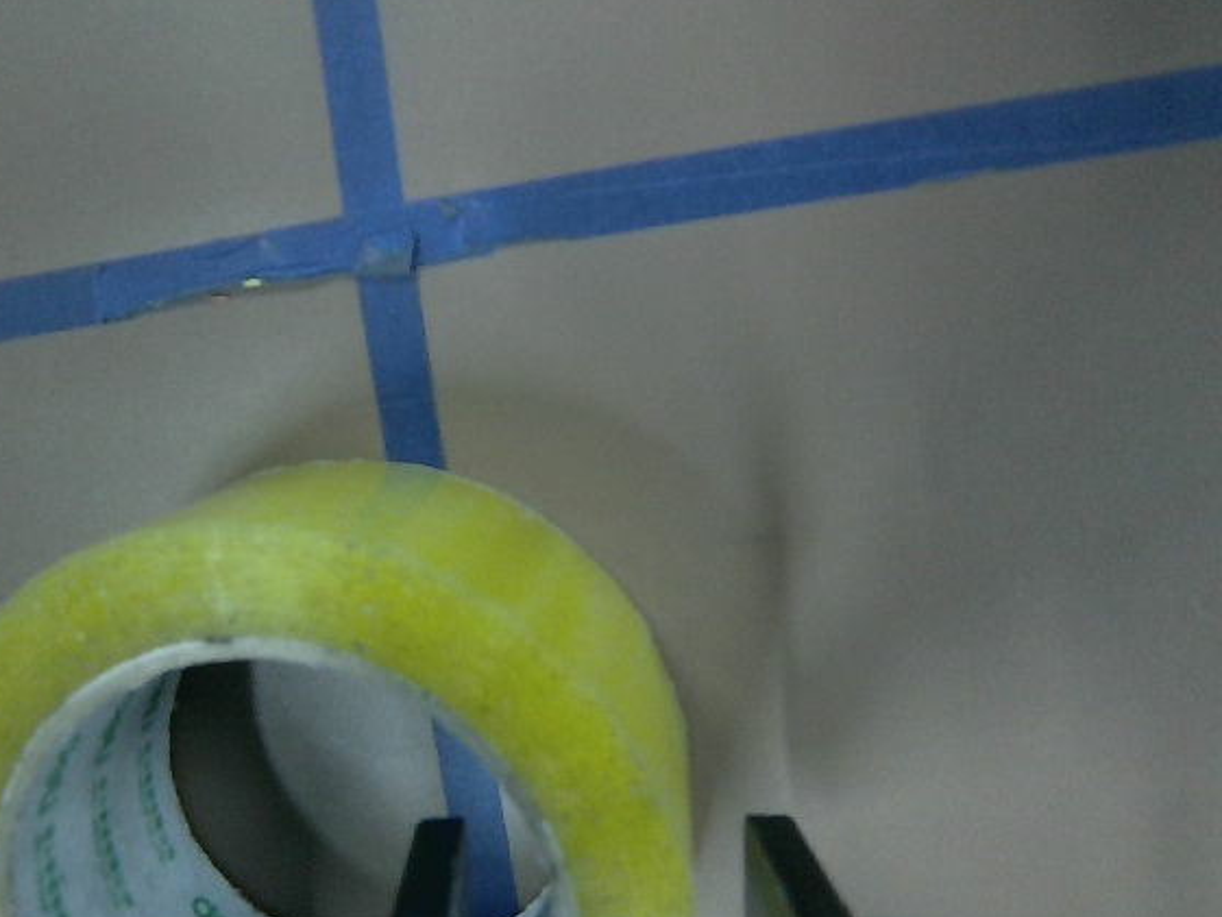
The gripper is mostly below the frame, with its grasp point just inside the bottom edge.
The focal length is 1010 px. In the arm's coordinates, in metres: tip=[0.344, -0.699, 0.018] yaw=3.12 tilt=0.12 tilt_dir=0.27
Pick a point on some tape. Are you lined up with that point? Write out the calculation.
Tape: at (62, 889)
Where the gripper would land: (604, 877)
Error right in the image ≈ -0.078 m
Error up in the image ≈ 0.006 m
Image right, in the arm's axes = (cos(yaw), sin(yaw)) = (cos(3.12), sin(3.12)) = (-1.000, 0.022)
Image up, in the arm's axes = (-sin(yaw), cos(yaw)) = (-0.022, -1.000)
Move = error right · image right + error up · image up = -0.078 · (-1.000, 0.022) + 0.006 · (-0.022, -1.000) = (0.078, -0.008) m
Target = tip + move = (0.344, -0.699) + (0.078, -0.008) = (0.422, -0.707) m
Distance to move = √(0.078² + (-0.008)²) = 0.078 m
Lined up (within 0.02 m)? 0.078 ≥ 0.02, so no
